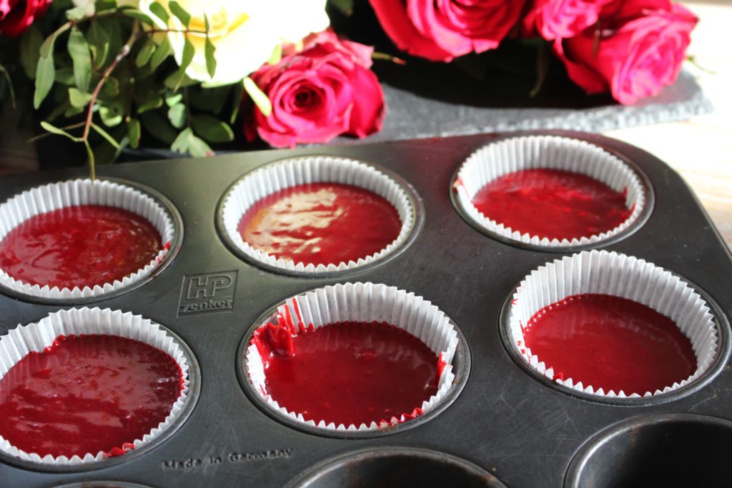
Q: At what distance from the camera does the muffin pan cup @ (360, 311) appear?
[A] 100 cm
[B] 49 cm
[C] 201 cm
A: [B] 49 cm
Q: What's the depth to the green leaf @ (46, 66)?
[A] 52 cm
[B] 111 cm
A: [A] 52 cm
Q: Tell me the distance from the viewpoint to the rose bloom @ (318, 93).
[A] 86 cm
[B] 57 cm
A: [B] 57 cm
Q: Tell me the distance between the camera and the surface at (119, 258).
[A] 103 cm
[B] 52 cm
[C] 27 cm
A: [B] 52 cm
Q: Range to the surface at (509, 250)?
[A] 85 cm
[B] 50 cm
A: [B] 50 cm
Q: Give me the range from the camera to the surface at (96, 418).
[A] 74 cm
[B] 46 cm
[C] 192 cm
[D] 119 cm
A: [B] 46 cm
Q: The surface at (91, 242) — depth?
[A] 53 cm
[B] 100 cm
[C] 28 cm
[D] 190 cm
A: [A] 53 cm
